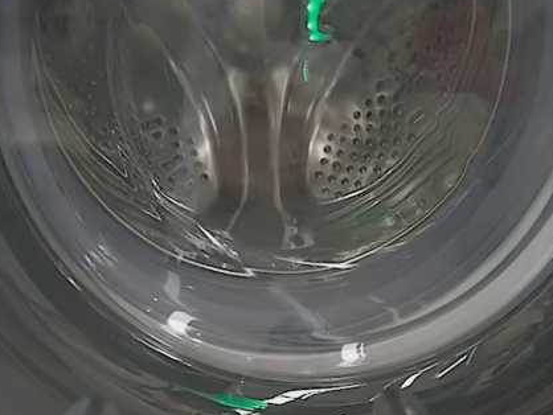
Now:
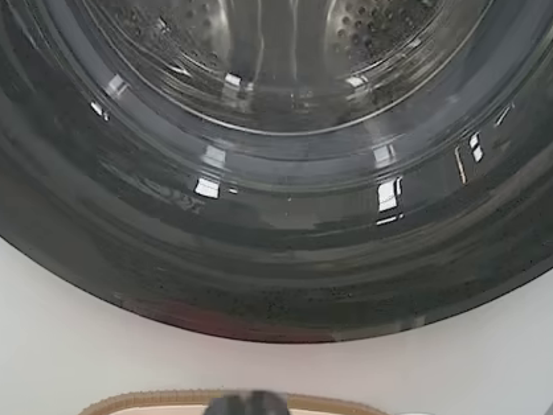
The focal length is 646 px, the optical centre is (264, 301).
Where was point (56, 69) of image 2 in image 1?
[41, 233]
